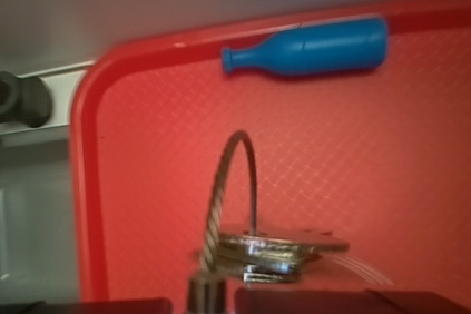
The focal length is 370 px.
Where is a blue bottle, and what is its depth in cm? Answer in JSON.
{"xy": [346, 46], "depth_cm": 24.7}
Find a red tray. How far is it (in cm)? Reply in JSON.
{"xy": [423, 157], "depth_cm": 25.2}
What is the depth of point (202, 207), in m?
0.284
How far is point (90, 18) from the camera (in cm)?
27.1
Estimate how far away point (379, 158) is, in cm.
25.9
